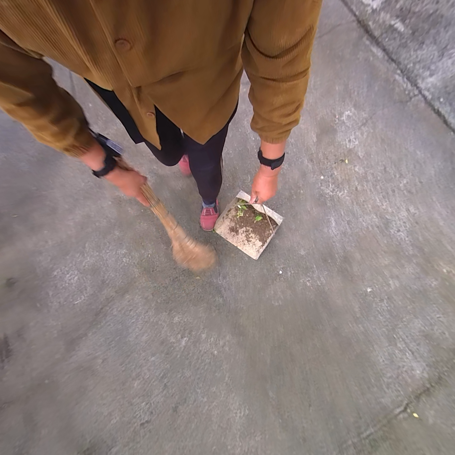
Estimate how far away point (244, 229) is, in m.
1.04
